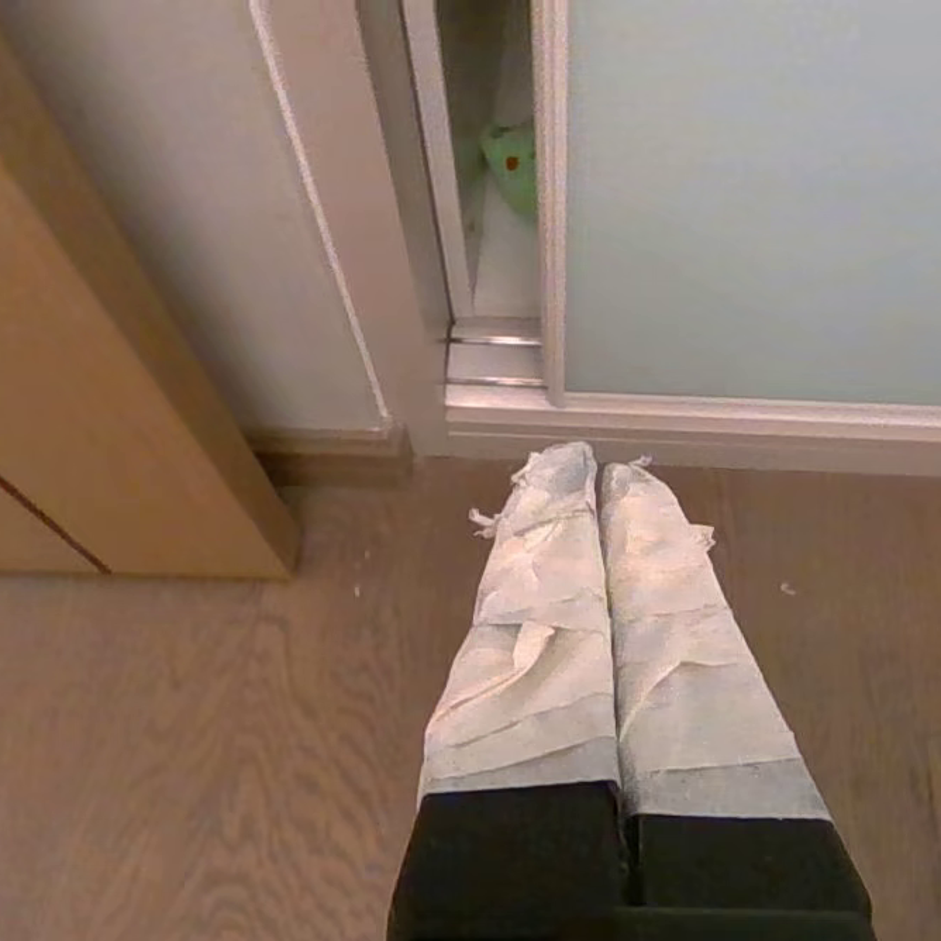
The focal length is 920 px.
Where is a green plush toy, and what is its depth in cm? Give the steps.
Pixel: (509, 142)
Edge pixels: (507, 128), (509, 206)
Span in the image = √((509 − 507)² + (206 − 128)²) = 78 px
Real span ≈ 6.4 cm
Distance = focal length × real span / span in the image = 920 × 6.4 / 78 = 75.5 cm
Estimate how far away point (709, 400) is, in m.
0.753
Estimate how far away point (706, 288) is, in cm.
62.0
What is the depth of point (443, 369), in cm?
76.4
